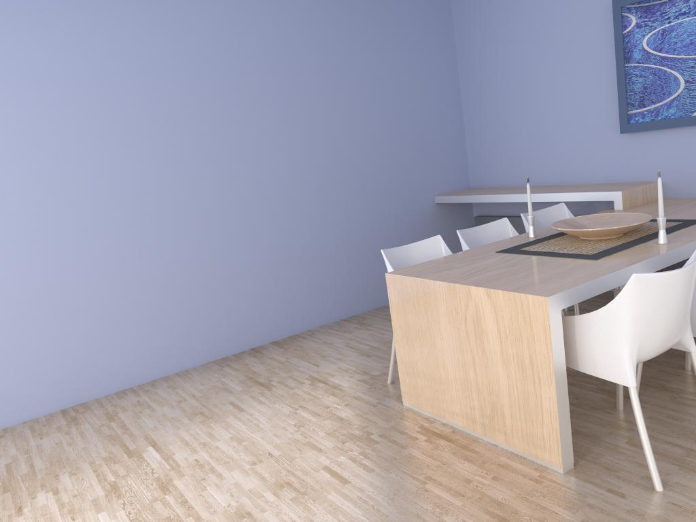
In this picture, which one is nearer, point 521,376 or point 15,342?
point 521,376

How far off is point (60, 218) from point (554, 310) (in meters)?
3.02

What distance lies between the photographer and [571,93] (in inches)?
181

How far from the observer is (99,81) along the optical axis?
151 inches

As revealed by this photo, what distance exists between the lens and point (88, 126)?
382 centimetres

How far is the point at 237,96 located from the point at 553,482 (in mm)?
3289

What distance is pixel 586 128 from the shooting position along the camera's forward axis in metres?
4.55

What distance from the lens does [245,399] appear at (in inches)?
141

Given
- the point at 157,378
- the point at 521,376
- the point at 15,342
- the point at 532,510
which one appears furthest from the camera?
the point at 157,378

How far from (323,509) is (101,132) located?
2.77m

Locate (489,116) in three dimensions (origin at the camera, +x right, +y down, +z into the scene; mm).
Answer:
(1244, -1274, 5315)

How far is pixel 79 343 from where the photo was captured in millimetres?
3883

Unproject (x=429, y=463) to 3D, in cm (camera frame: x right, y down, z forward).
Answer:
(35, 87, 257)

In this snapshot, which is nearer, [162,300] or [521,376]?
[521,376]

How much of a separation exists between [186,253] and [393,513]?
2562 millimetres

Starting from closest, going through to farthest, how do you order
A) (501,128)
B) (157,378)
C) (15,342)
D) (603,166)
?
(15,342) → (157,378) → (603,166) → (501,128)

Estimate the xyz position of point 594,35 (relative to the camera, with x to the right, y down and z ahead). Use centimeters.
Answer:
(177, -163, 434)

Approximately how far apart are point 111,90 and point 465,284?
8.81ft

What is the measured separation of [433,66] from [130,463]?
403 cm

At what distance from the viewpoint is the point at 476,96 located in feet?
17.7

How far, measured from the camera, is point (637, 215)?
3.23m

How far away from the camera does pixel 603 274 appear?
95.5 inches

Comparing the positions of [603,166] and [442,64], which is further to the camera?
[442,64]
